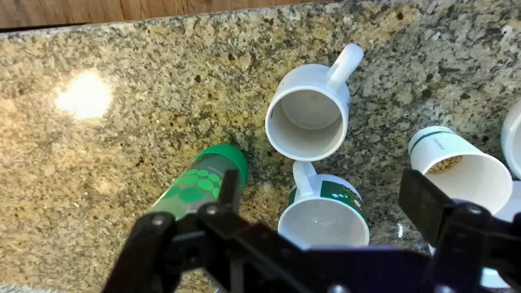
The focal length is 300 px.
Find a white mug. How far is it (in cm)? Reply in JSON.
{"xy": [322, 223], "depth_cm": 46.7}
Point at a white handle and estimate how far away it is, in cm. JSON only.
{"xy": [348, 60], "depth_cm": 30.0}
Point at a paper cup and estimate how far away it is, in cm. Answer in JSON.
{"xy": [476, 181], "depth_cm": 34.6}
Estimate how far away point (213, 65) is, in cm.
42.2
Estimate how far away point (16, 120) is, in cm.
54.6
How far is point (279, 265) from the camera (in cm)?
8.0
